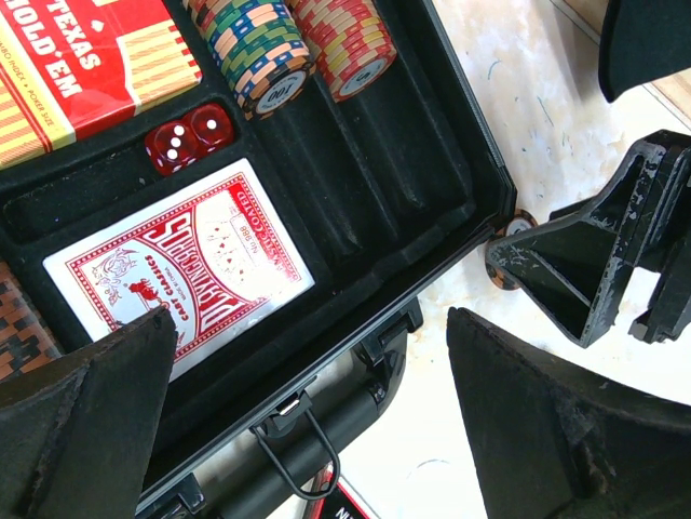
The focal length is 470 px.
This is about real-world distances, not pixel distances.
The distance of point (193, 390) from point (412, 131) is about 170 millimetres.
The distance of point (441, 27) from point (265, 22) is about 92 millimetres.
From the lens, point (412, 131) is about 252 millimetres away.
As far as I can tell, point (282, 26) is 193 millimetres from the camera.
